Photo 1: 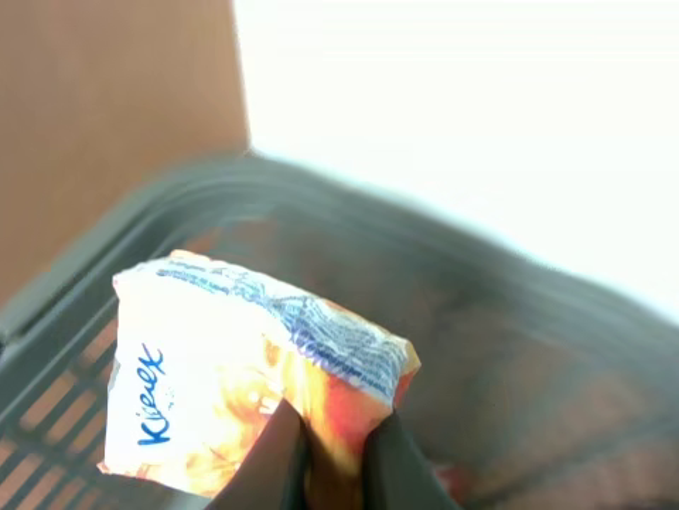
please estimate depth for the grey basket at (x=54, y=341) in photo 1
Roughly 20.2 centimeters from the viewpoint.
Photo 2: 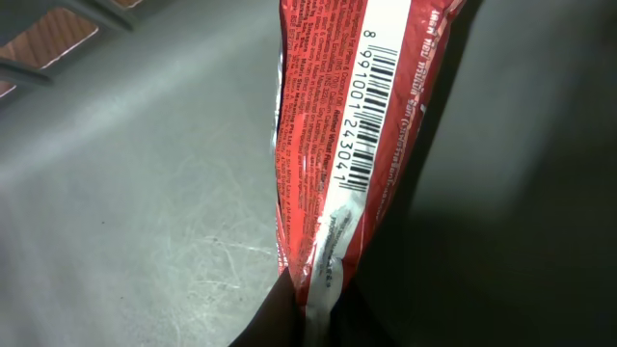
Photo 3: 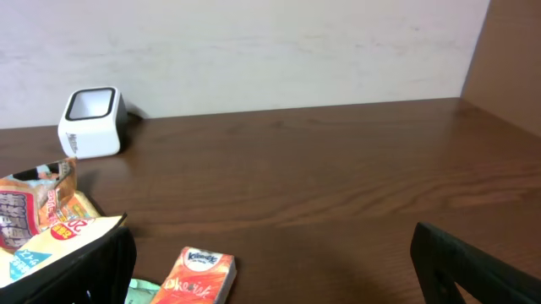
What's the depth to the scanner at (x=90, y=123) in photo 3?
Around 43.8 centimeters.
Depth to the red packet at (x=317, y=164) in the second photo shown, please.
About 7.1 centimeters from the camera.
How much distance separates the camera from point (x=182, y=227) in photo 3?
The camera is 32.2 centimeters from point (x=182, y=227) in photo 3.
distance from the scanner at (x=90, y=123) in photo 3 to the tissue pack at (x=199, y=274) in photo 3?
Around 33.8 centimeters, point to point.
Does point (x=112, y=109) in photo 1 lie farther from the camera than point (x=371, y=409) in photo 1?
Yes
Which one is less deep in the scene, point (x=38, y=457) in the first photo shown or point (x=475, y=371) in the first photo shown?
I'd say point (x=38, y=457) in the first photo shown.
